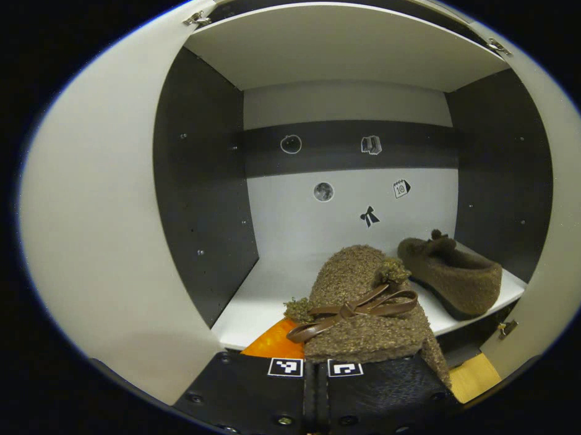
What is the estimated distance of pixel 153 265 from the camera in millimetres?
131

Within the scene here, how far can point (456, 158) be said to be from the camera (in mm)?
328

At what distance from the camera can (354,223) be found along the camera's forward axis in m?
0.40

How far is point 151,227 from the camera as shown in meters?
0.14

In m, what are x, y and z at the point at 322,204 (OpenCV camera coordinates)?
(0.065, -0.030, 0.403)

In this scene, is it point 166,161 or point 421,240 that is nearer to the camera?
point 166,161

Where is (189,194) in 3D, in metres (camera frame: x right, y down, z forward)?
(-0.118, -0.030, 0.208)

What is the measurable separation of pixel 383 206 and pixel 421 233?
13.0 centimetres

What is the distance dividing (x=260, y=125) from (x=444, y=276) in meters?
0.45

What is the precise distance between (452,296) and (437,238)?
0.12 meters

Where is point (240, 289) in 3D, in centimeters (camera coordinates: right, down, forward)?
(-9.1, 14.3, 32.1)

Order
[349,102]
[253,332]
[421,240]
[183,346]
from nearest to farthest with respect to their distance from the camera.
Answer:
[183,346] → [253,332] → [421,240] → [349,102]

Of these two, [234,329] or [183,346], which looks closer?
[183,346]

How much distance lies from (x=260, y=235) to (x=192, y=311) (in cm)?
28.4

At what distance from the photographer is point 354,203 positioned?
394 mm

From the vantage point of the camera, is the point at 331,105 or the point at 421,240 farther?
the point at 331,105

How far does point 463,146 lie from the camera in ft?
0.95

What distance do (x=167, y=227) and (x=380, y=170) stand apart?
1.267ft

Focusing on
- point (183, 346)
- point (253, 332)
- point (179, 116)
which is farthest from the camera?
point (253, 332)

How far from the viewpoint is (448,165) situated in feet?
1.11

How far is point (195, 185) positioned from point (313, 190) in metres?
0.24

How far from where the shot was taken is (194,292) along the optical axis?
0.627ft

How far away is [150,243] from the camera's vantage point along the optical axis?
0.433ft
